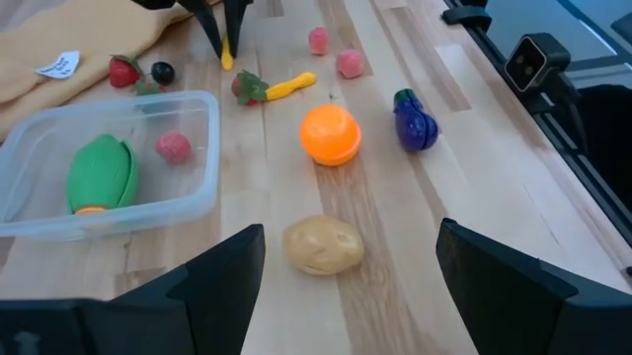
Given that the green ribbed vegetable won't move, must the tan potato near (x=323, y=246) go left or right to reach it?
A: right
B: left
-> B
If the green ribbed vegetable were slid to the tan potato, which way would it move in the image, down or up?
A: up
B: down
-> B
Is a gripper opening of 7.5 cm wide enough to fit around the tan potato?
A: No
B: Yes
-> B
